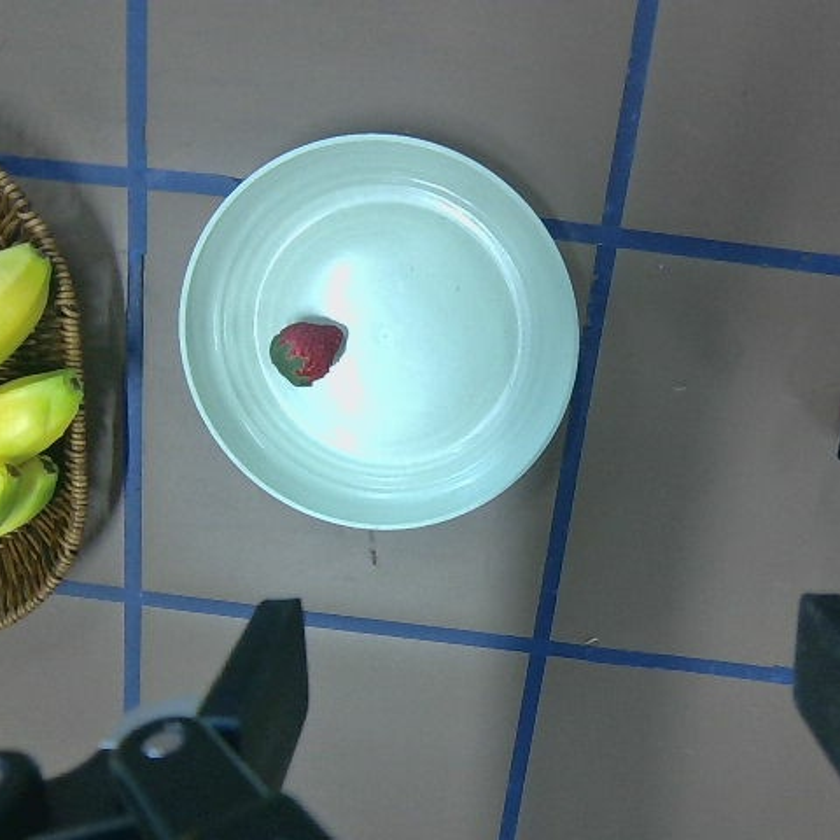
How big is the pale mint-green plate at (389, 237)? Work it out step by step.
Physical span ~ 19.5 cm
Edge pixels: (181, 331), (576, 331)
Apparent span = 576 - 181 = 395 px
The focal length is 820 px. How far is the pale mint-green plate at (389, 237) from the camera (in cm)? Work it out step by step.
Distance = focal length * physical span / apparent span = 820 * 19.5 / 395 = 40.5 cm
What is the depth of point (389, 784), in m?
0.508
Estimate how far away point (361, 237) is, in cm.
40.9
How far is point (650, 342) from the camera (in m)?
0.427
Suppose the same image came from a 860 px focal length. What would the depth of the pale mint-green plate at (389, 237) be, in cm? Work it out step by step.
Distance = focal length * physical span / apparent span = 860 * 19.5 / 395 = 42.5 cm
